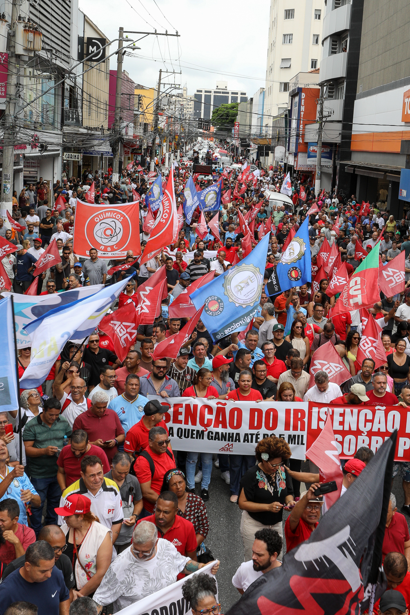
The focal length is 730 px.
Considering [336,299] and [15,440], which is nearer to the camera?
[15,440]

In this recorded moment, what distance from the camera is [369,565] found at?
418 centimetres

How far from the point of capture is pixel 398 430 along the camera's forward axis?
7.16 metres

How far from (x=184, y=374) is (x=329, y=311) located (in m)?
3.61

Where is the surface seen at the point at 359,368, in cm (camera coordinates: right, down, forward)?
(211, 83, 991)

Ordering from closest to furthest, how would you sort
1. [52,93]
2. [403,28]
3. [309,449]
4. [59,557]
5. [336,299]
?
[59,557], [309,449], [336,299], [403,28], [52,93]

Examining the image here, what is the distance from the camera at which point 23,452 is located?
6.95m

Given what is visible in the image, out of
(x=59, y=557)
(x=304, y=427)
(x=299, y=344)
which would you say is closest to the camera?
(x=59, y=557)

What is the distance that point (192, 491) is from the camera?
26.0 ft

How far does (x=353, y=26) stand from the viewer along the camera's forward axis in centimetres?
4487

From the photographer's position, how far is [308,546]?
13.7ft

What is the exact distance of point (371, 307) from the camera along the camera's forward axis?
39.4ft

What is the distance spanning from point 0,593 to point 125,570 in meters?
0.81

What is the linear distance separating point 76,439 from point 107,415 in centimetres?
81

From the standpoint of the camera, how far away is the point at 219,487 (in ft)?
27.8

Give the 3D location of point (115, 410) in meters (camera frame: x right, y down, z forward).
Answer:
(-0.89, 1.02, 7.38)

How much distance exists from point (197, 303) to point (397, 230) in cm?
2058

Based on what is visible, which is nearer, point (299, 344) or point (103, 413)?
point (103, 413)

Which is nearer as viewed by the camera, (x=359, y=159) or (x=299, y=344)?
(x=299, y=344)

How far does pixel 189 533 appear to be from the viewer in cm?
548

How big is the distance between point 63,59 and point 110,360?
111 ft

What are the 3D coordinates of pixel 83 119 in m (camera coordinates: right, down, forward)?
(-9.11, -14.10, 54.63)

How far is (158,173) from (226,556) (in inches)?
990
